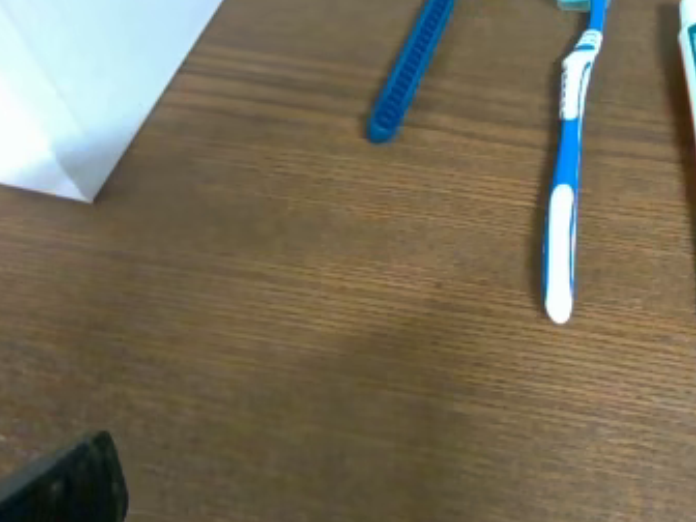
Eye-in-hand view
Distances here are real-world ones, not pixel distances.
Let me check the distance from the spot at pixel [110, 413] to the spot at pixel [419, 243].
~108 mm
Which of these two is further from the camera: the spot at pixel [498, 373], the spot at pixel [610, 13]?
the spot at pixel [610, 13]
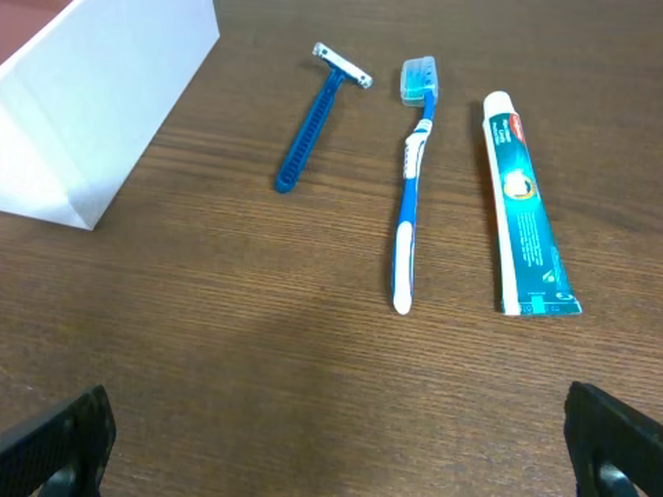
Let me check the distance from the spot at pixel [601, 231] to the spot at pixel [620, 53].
~183 mm
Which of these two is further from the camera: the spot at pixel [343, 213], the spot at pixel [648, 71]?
the spot at pixel [648, 71]
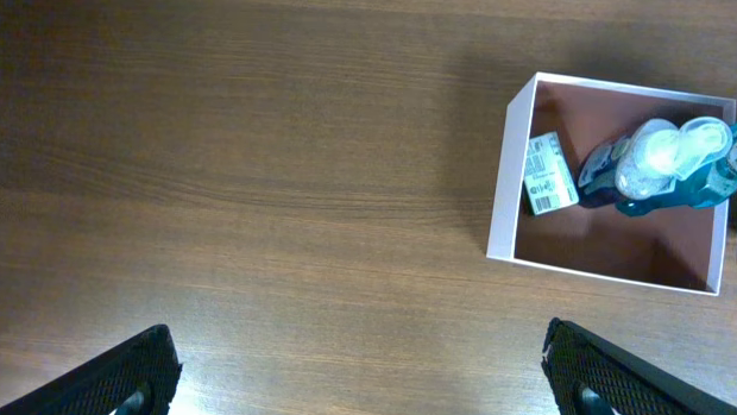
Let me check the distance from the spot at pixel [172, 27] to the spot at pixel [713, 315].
~756 mm
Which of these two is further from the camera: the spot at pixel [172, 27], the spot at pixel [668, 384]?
the spot at pixel [172, 27]
